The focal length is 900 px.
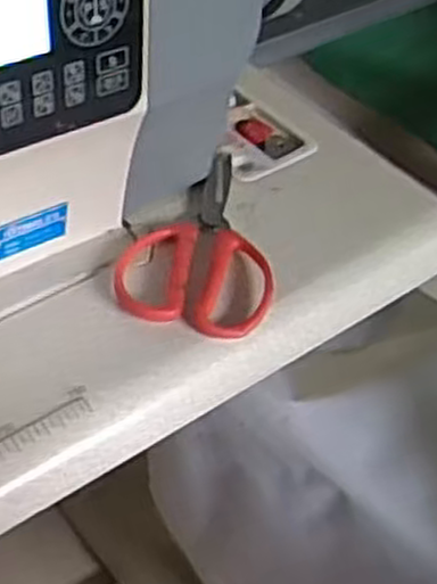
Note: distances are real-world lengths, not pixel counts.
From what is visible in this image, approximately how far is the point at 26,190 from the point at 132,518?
73.0 cm

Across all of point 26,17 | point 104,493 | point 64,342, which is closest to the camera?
point 26,17

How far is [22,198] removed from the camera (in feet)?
1.830

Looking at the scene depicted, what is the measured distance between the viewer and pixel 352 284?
0.643 metres

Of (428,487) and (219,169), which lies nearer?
(219,169)

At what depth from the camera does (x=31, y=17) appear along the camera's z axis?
1.524ft

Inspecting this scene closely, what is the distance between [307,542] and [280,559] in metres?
0.054

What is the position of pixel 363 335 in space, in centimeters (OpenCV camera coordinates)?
(15.4, 4.7, 98.2)

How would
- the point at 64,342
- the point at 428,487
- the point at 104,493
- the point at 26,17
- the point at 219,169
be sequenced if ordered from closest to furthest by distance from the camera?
the point at 26,17
the point at 64,342
the point at 219,169
the point at 428,487
the point at 104,493

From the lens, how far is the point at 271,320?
0.600 m

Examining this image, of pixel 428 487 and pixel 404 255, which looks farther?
pixel 428 487

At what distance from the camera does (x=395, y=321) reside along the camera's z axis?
0.974 meters

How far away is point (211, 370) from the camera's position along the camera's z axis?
1.890 ft

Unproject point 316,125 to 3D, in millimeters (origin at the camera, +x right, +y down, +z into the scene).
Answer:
(83, -141, 781)

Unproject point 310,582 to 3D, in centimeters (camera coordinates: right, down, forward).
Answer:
(8.7, 27.9, 87.0)

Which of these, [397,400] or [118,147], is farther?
[397,400]

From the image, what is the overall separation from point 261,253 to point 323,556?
35.4 centimetres

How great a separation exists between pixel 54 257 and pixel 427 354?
421 mm

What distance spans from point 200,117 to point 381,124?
3.746 ft

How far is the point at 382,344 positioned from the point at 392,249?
245mm

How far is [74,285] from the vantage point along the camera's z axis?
593 millimetres

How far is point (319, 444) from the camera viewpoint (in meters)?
0.823

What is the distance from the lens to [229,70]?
0.622m
